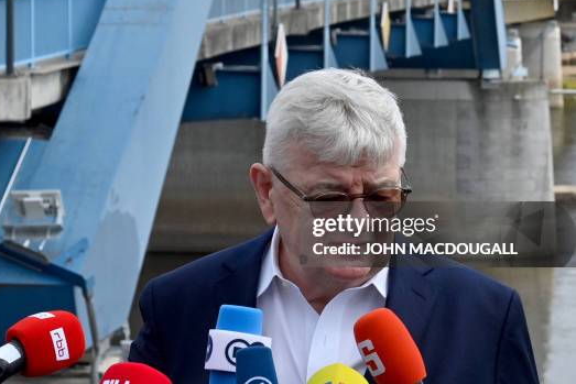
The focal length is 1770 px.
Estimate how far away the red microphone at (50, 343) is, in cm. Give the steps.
Edges: (7, 341), (74, 314)
Actual size across the view ≈ 13.3 cm
Apparent size = √((74 - 7)² + (341 - 314)²) = 72 px
Depth = focal length · actual size / apparent size = 1770 · 13.3 / 72 = 327.0 cm
